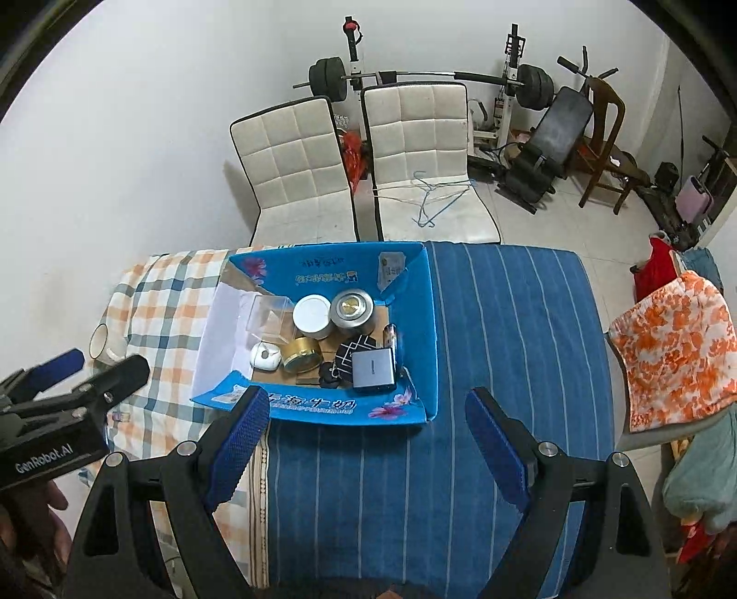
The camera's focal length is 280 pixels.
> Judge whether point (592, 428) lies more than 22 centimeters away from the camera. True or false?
true
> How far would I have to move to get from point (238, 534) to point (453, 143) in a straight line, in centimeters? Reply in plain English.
Measured point to point, point (238, 534) and point (453, 143) are 134.9 centimeters apart.
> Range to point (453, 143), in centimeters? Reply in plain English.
Point (453, 143) sits 95.4 centimeters from the camera.
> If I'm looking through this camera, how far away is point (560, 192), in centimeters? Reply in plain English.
Point (560, 192) sits 157.0 centimeters from the camera.
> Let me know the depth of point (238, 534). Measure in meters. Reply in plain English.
Measured from the camera, point (238, 534) is 0.341 meters away.
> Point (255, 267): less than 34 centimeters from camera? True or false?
false
